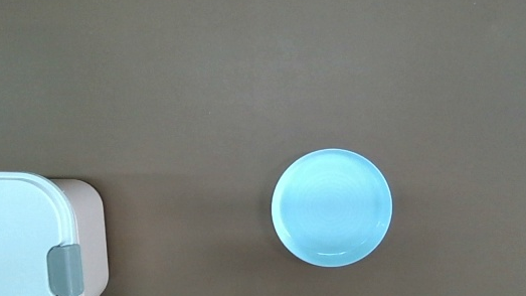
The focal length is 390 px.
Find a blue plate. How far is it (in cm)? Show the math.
Pixel: (331, 197)
Endpoints: (272, 207), (391, 207)
Apparent size = 391 − 272 = 119 px
Physical size ≈ 18.5 cm
Distance = focal length × physical size ÷ apparent size = 390 × 18.5 ÷ 119 = 60.6 cm
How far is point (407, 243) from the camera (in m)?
0.627
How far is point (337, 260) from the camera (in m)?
0.604
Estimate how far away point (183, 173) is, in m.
0.614
